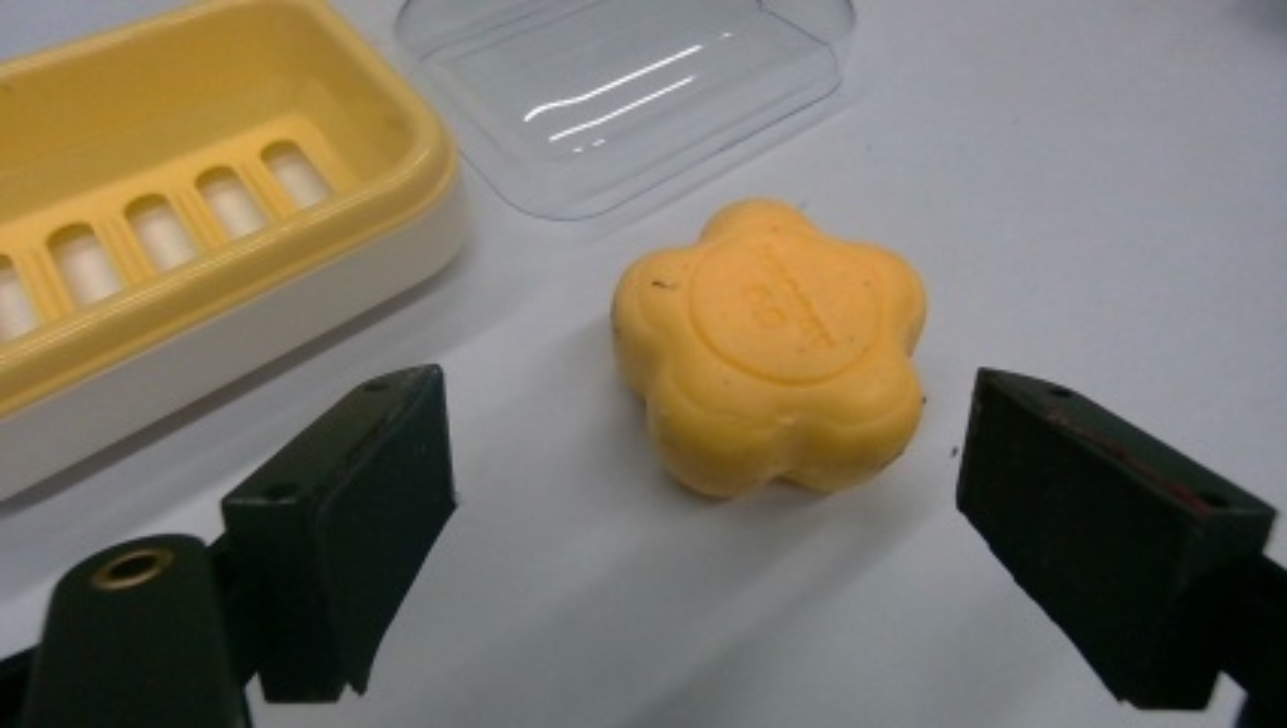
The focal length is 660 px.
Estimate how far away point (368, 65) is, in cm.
15.7
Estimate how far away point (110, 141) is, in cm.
16.6
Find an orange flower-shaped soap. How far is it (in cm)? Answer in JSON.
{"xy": [775, 347], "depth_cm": 12.0}
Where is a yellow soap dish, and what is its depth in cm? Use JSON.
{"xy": [165, 213], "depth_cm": 16.8}
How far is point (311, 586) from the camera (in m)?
0.06
